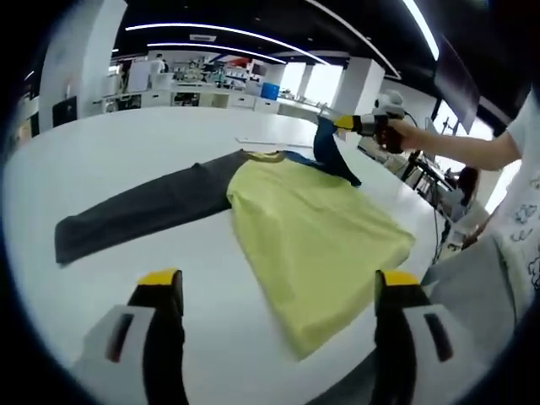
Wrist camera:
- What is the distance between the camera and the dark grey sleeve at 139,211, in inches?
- Around 8.0in
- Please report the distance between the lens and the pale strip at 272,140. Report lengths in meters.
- Around 0.614m
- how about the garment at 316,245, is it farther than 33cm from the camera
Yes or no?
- No
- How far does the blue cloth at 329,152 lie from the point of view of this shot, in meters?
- Around 0.441m
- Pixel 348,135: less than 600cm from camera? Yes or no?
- Yes
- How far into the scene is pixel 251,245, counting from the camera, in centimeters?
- Around 22.3cm
